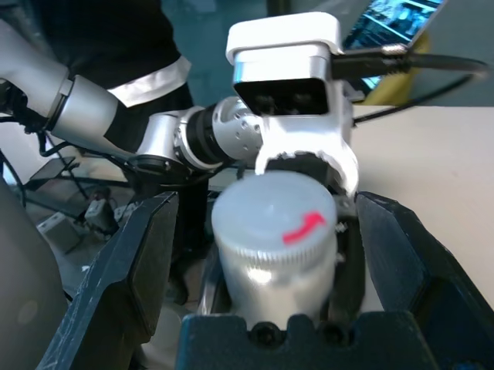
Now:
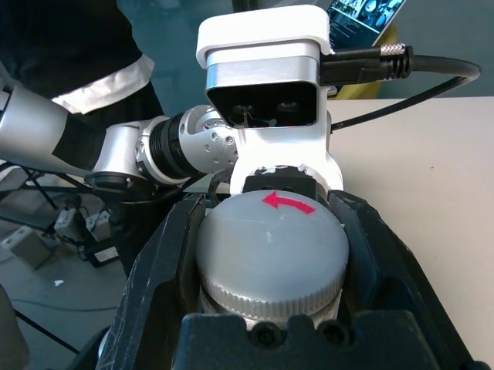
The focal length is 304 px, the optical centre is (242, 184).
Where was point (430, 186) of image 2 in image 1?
[453, 189]
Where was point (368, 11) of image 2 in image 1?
[400, 20]
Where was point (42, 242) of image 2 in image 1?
[73, 229]
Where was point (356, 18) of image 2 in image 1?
[389, 25]
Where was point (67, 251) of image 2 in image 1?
[95, 239]
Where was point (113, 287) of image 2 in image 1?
hidden
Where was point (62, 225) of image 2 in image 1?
[92, 214]
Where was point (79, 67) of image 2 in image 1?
[123, 65]
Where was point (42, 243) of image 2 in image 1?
[73, 230]
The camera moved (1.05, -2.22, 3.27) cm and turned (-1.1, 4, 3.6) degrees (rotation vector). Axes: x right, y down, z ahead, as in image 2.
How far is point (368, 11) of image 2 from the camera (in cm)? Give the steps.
Same point in image 1: (400, 20)
Lens distortion: small
Corrected for the turn = (400, 20) rotated by (1.1, -4, -3.6) degrees = (365, 9)
Disparity in x = 365 − 368 = -3 px, too small to triangulate
Estimated depth ≈ 62.0 cm
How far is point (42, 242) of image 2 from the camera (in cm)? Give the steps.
Same point in image 1: (73, 229)
Lens distortion: small
Corrected for the turn = (73, 229) rotated by (1.1, -4, -3.6) degrees = (48, 236)
Disparity in x = 48 − 42 = 6 px, too small to triangulate
Estimated depth ≈ 148.2 cm
